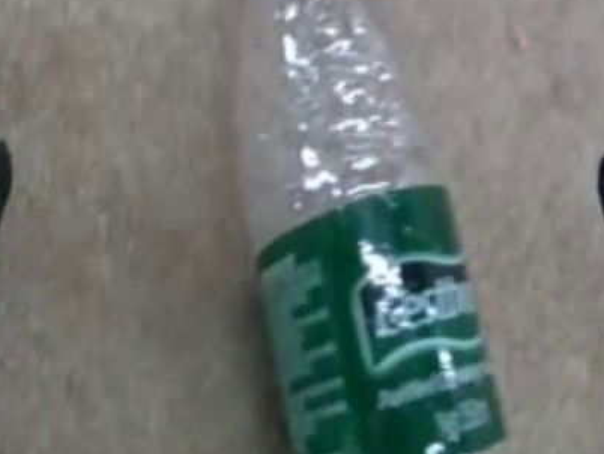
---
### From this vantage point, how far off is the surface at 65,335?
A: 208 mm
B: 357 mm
A: 208 mm

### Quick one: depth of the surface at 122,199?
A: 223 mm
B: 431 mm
A: 223 mm

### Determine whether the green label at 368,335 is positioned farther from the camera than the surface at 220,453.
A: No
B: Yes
A: No

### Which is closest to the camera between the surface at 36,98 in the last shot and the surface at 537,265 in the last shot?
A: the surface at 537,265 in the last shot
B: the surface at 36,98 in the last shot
B: the surface at 36,98 in the last shot

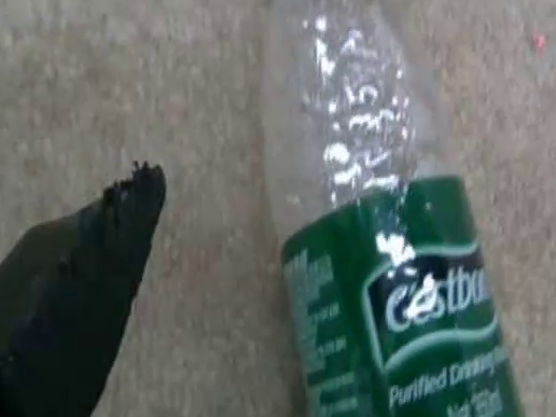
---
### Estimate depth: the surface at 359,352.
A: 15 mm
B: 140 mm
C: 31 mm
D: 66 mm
B: 140 mm

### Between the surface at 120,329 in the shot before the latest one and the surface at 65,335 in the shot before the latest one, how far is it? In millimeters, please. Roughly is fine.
16 mm

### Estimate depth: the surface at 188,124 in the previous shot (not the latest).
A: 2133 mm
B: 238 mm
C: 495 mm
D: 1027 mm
B: 238 mm

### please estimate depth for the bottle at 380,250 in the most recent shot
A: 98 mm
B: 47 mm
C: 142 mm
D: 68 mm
C: 142 mm

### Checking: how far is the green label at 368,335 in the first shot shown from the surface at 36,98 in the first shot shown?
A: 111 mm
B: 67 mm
A: 111 mm

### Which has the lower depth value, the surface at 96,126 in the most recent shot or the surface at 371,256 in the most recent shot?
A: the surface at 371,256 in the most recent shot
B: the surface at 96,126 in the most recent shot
A: the surface at 371,256 in the most recent shot

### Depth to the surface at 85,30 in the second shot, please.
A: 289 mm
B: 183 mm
B: 183 mm

